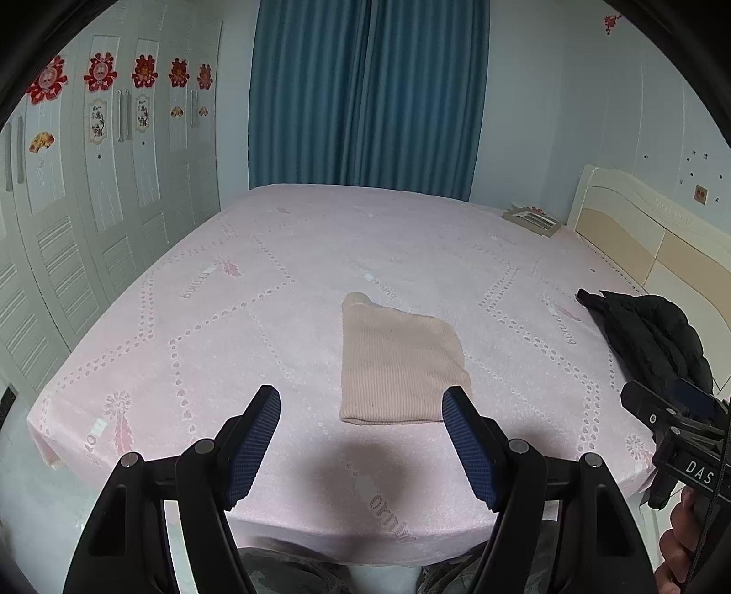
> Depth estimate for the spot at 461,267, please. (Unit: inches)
33 in
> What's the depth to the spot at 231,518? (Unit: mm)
246 mm
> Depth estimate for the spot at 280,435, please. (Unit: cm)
35 cm
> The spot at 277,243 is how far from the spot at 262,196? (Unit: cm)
69 cm
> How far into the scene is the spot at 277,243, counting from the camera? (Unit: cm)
85 cm
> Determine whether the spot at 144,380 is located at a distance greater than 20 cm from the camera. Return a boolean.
True
